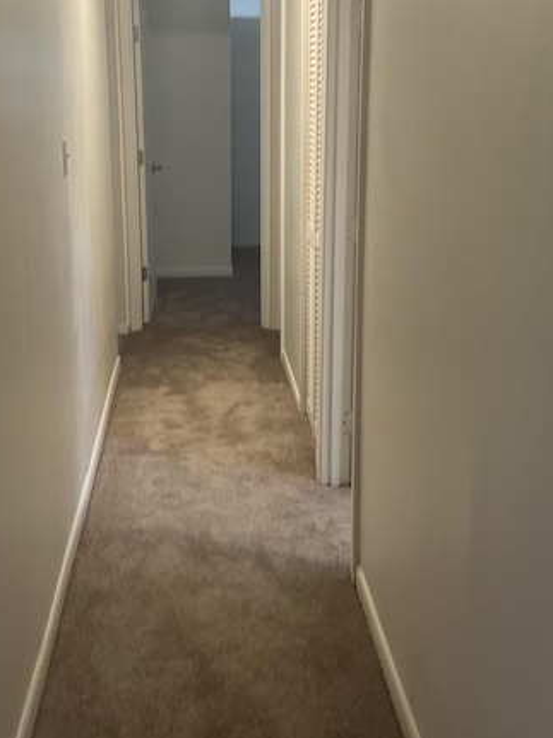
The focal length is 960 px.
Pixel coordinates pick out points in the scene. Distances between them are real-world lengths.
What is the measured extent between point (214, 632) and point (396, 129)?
5.05ft

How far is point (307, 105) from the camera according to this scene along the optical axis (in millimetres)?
4108

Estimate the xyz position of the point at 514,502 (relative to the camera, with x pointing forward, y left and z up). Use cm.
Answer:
(156, -38, -21)

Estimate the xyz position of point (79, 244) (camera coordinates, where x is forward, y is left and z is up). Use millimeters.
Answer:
(3576, 738, 471)

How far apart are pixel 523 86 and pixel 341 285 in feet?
7.31

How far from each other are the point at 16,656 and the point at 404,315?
1218mm

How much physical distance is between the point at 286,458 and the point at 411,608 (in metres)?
1.80

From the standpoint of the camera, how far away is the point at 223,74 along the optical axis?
688 centimetres

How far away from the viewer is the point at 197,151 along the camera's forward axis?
7.11 meters

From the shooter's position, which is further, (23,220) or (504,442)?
(23,220)

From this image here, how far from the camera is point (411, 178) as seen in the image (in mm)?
2218

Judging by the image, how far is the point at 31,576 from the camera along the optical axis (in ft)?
8.18

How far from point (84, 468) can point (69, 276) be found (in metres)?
0.78

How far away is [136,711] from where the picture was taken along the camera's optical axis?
2.54 meters

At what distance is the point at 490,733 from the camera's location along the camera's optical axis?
1749mm

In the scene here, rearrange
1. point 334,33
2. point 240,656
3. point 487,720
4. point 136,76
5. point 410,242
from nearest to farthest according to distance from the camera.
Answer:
point 487,720 → point 410,242 → point 240,656 → point 334,33 → point 136,76

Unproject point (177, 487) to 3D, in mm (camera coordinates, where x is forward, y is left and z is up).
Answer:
(3840, 392, -462)

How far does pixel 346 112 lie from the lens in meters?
3.47

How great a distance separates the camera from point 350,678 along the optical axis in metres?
2.68

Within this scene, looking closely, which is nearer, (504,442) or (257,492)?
(504,442)

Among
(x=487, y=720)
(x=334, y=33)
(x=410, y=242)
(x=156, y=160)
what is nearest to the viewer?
(x=487, y=720)

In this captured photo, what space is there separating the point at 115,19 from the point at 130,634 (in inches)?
145
